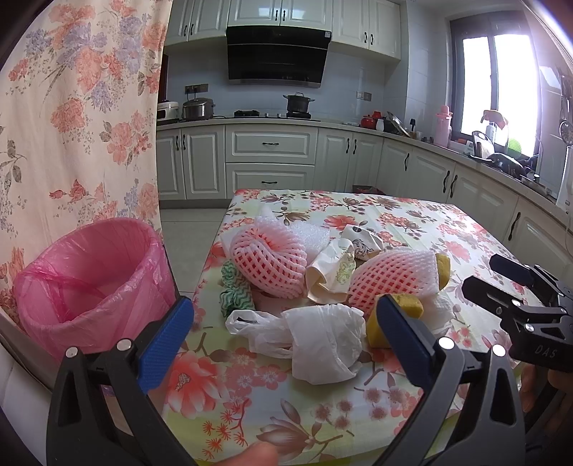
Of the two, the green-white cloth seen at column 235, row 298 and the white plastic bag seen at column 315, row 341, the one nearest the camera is the white plastic bag.
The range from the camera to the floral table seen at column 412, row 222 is 0.503 metres.
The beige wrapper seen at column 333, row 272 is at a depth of 0.276 metres.
